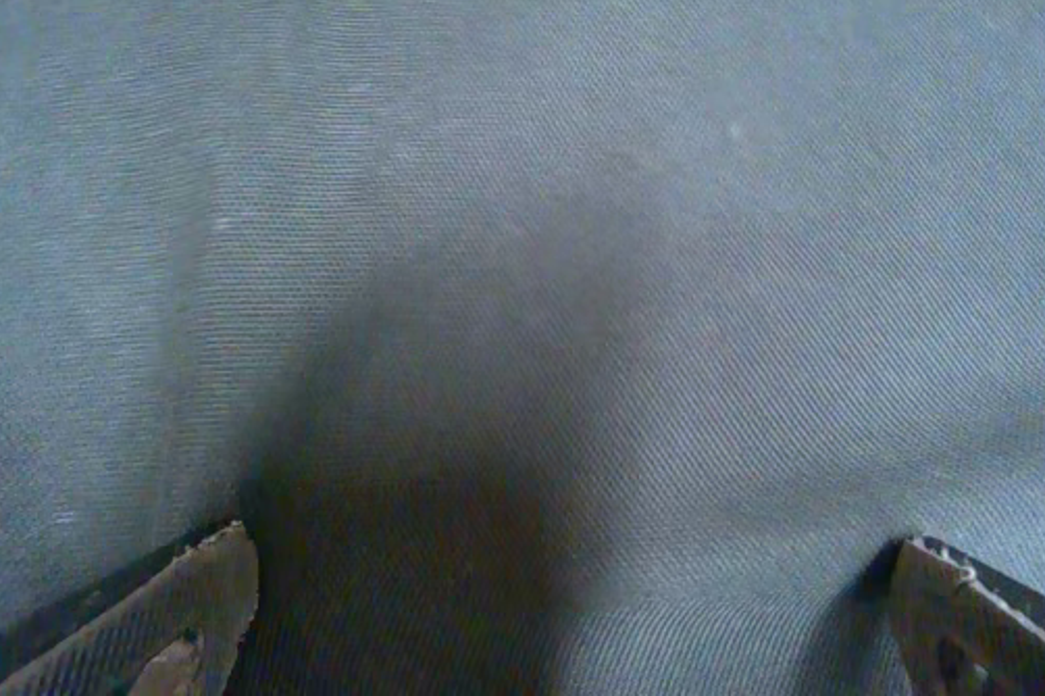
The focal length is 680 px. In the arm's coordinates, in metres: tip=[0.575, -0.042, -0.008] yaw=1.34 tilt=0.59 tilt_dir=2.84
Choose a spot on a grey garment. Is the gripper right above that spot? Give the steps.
Grey garment: at (621, 276)
Spot straight below the gripper: (567, 554)
Error right in the image ~ 0.007 m
Error up in the image ~ 0.043 m
Image right, in the arm's axes = (cos(yaw), sin(yaw)) = (cos(1.34), sin(1.34)) = (0.229, 0.973)
Image up, in the arm's axes = (-sin(yaw), cos(yaw)) = (-0.973, 0.229)
Move = error right * image right + error up * image up = 0.007 * (0.229, 0.973) + 0.043 * (-0.973, 0.229) = (-0.040, 0.017) m
Goal = tip + move = (0.575, -0.042) + (-0.040, 0.017) = (0.535, -0.025) m
Length of the move = sqrt((-0.040)**2 + 0.017**2) = 0.043 m
Lined up (within 0.02 m)? 0.043 >= 0.02, so no
